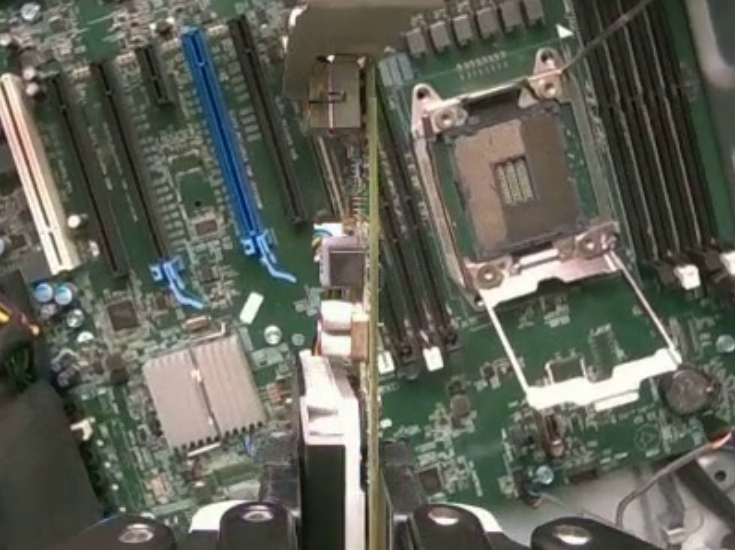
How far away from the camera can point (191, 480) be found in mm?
331

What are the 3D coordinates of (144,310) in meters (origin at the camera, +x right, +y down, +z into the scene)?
(-0.099, 0.016, 0.318)

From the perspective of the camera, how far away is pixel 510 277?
0.326 meters

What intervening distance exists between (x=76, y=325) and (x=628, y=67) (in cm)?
26.7

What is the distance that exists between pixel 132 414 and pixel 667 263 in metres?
0.248

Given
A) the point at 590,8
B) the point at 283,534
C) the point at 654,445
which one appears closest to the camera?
the point at 283,534

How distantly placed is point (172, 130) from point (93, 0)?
0.065 meters

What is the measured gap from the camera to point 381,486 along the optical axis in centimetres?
13.7

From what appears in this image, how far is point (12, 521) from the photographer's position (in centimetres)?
23.1

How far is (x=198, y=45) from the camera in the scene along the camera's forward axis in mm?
294

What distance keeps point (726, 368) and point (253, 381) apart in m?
0.217

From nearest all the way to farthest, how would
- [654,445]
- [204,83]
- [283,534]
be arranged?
[283,534] < [204,83] < [654,445]

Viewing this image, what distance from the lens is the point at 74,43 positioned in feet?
0.977

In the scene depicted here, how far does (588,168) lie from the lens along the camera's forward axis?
33.0 centimetres

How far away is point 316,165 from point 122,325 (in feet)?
0.367

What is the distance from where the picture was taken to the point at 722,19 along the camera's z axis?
312 mm

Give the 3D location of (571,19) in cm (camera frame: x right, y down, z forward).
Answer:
(8.8, -11.2, 32.0)

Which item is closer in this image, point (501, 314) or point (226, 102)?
point (226, 102)

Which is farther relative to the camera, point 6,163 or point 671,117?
point 671,117

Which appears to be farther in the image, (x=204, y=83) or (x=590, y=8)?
(x=590, y=8)

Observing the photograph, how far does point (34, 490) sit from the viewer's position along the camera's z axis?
9.96 inches

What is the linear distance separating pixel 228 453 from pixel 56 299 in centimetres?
10.4

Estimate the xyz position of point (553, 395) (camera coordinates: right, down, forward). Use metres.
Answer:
(0.071, 0.046, 0.291)
